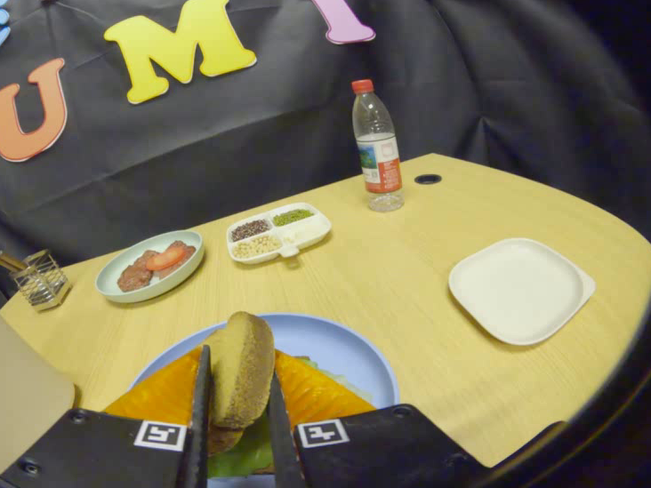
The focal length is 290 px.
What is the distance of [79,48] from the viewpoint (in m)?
0.354

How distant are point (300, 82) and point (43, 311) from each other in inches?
33.22

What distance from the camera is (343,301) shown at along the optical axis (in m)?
0.291

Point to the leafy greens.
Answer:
[244,452]

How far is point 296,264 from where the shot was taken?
0.376 meters

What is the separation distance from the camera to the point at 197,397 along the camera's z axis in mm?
83

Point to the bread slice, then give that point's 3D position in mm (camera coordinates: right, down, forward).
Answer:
(242, 377), at (-28, 59, 95)

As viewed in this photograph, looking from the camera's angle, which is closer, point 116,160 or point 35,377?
point 35,377

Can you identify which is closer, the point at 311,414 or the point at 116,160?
the point at 311,414

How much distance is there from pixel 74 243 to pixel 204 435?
823 millimetres

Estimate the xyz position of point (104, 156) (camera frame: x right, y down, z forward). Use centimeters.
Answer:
(-53.8, -25.4, 52.4)

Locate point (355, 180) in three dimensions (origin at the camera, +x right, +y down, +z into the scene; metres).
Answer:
(0.072, -0.160, 0.636)

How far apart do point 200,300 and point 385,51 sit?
34.90 inches

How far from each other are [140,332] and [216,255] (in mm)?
202

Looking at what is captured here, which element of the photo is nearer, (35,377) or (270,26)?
(35,377)

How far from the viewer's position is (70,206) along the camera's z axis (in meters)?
0.526

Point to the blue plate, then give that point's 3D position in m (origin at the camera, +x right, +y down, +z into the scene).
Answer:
(341, 347), at (0.017, 0.091, 0.209)

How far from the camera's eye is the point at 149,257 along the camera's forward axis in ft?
1.440

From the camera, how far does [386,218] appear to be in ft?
1.463

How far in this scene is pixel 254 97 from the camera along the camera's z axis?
2.005 ft
